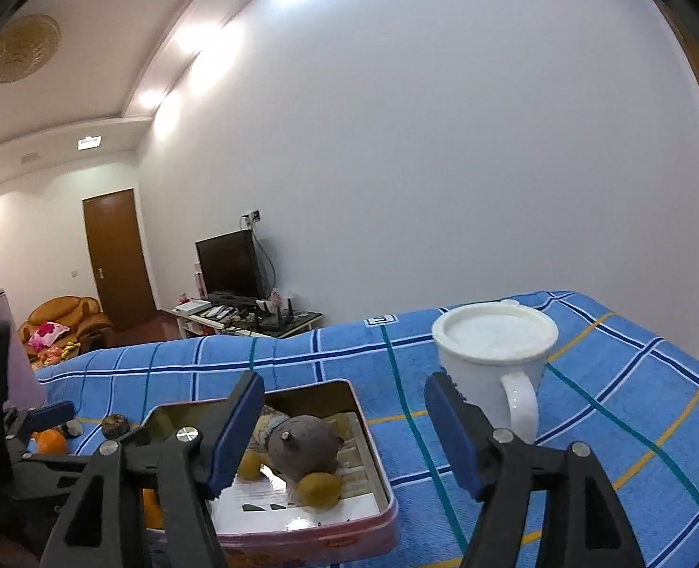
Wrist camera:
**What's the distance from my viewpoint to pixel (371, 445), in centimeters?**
17.2 centimeters.

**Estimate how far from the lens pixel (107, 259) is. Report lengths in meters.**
3.219 meters or so.

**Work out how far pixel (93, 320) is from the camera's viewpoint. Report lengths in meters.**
That's 2.410 meters.

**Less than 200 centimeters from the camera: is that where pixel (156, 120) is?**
no

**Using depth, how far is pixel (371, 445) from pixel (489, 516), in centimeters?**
They're about 14.1 centimeters apart.

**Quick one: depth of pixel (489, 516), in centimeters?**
Somewhere near 4.4 centimeters.

